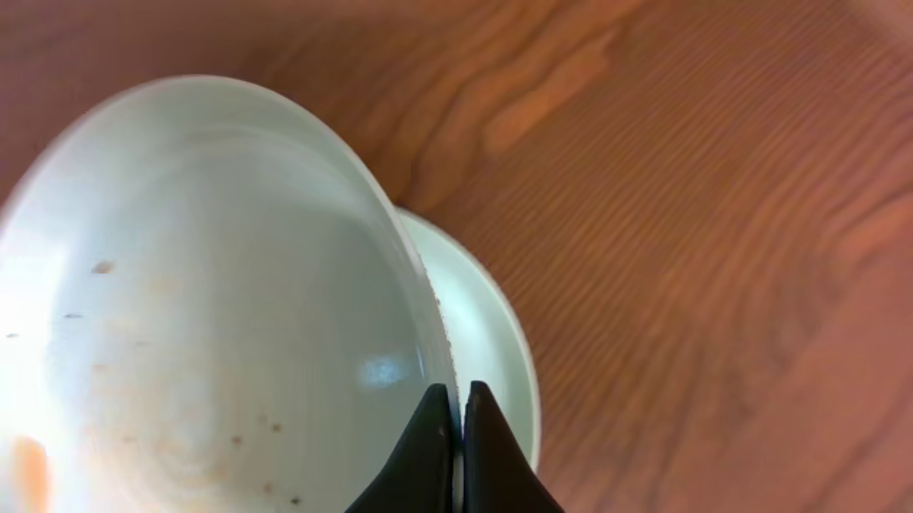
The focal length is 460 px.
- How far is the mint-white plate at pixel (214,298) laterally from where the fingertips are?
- left 0.069 metres
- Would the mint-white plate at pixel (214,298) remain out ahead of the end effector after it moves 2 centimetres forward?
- yep
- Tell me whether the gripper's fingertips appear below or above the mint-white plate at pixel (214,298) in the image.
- below
